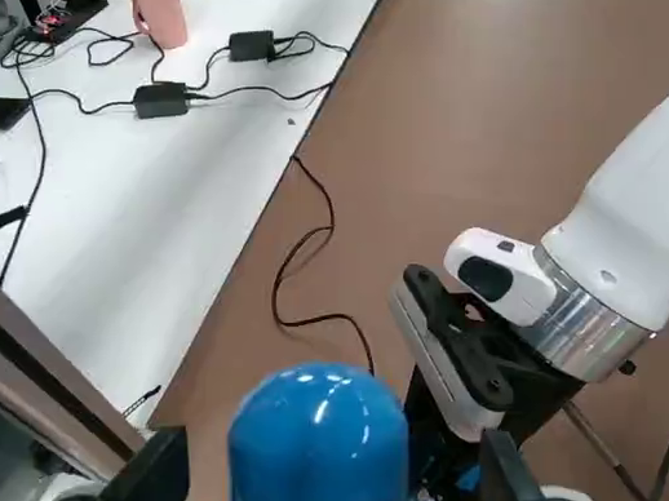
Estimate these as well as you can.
Prompt: Can you tell how far the point at (x=490, y=202) is from the camera (cm)? Reply in plain English.
Response: The distance between the camera and the point at (x=490, y=202) comes out to 66.8 centimetres.

Prompt: Which is closer: the blue lampshade seen at (x=319, y=466), the point at (x=494, y=142)? Reply in plain English.
Response: Looking at the blue lampshade seen at (x=319, y=466) and the point at (x=494, y=142), the camera sits closer to the blue lampshade seen at (x=319, y=466).

Prompt: i need the depth for the point at (x=97, y=105)
Report lengths in cm. Reply in plain English.
Response: Looking through the camera, the point at (x=97, y=105) is about 94.6 centimetres away.

Prompt: Tell me the distance from the viewpoint to the point at (x=278, y=287). Report lengths in cm. Reply in plain English.
Response: The distance between the camera and the point at (x=278, y=287) comes out to 60.4 centimetres.

Prompt: I want to know how far the blue lampshade seen at (x=319, y=466) is from the point at (x=494, y=142). Report lengths in cm. Reply in plain English.
Response: The vector from the blue lampshade seen at (x=319, y=466) to the point at (x=494, y=142) has a length of 72.0 centimetres.

